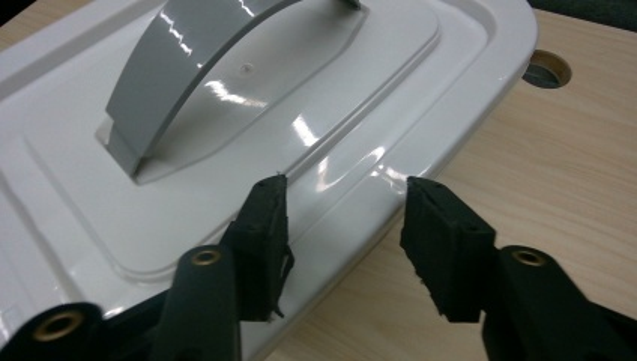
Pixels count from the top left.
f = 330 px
The range from the camera to pixel (206, 226) is 17 cm.
Checking pixel (600, 60) against pixel (310, 187), the one with less depth is pixel (310, 187).
In camera coordinates, pixel (56, 170) has a depth of 19 cm.
Along the depth axis, pixel (84, 69) lies beyond pixel (404, 112) by 4 cm.
The segment joining pixel (404, 112) and pixel (600, 60) has a length of 25 cm.
